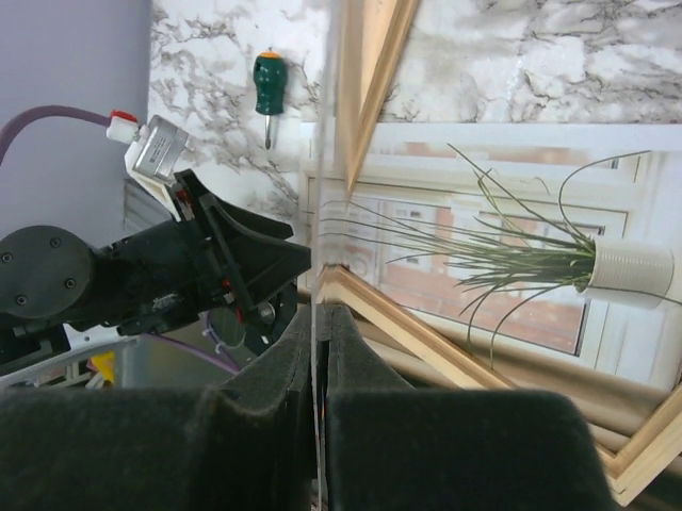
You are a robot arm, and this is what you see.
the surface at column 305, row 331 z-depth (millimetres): 111
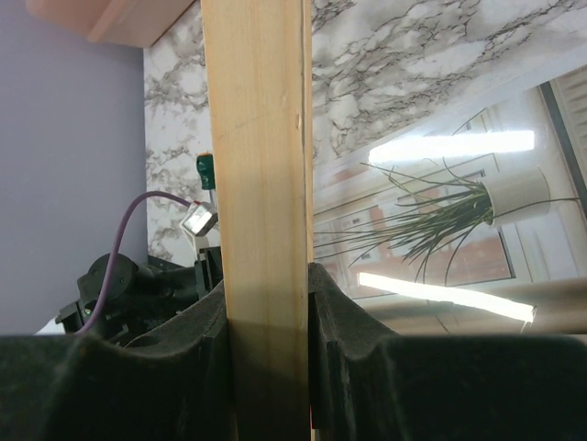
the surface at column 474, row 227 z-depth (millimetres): 334
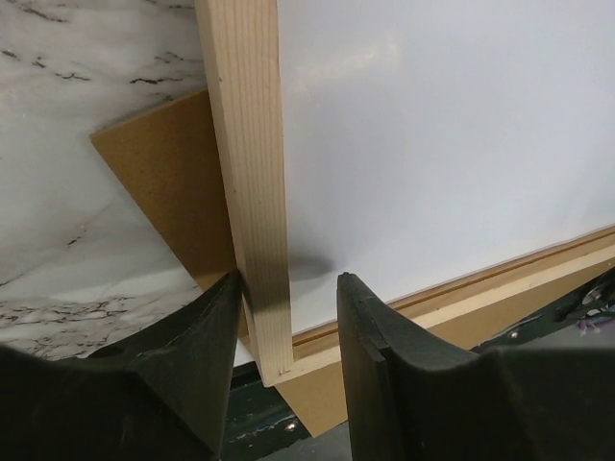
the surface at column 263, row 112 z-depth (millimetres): 100
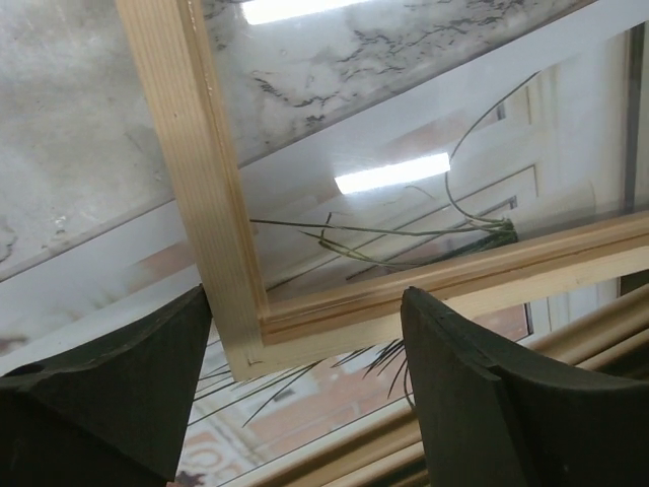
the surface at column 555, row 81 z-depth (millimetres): 166
